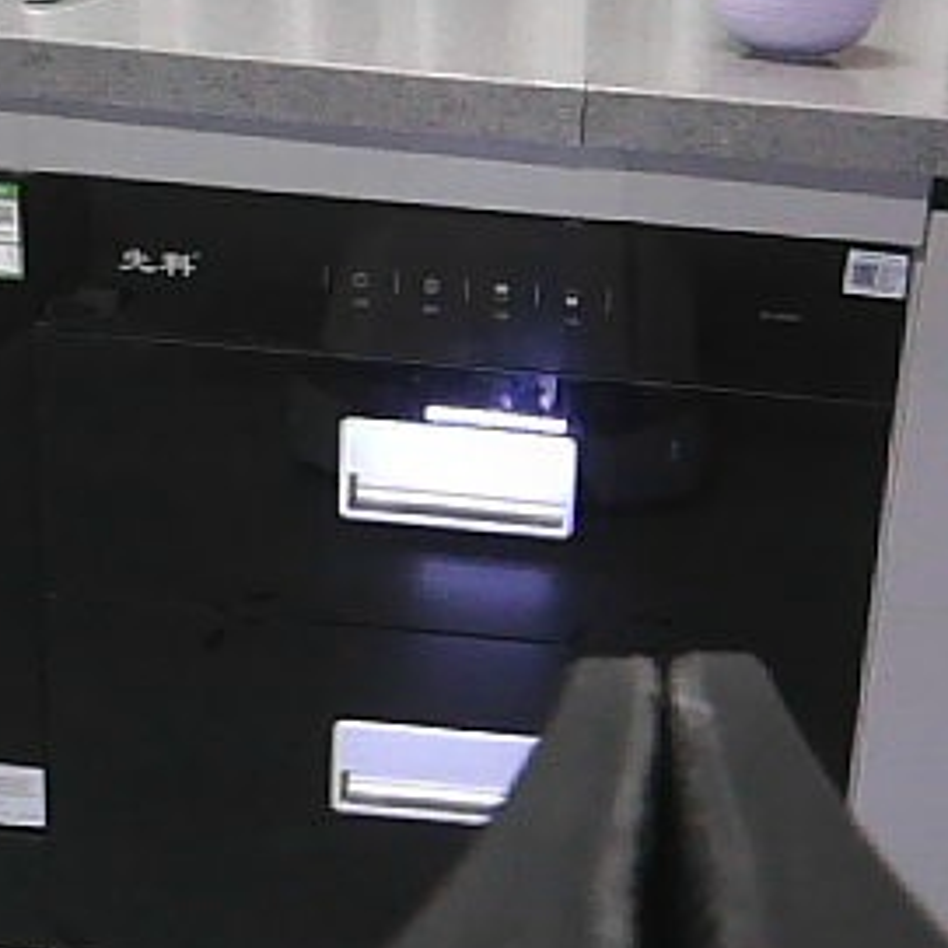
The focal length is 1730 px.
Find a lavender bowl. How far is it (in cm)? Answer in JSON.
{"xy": [806, 12], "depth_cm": 126.6}
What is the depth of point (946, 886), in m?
1.277
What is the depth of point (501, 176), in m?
1.121
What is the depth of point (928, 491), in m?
1.179
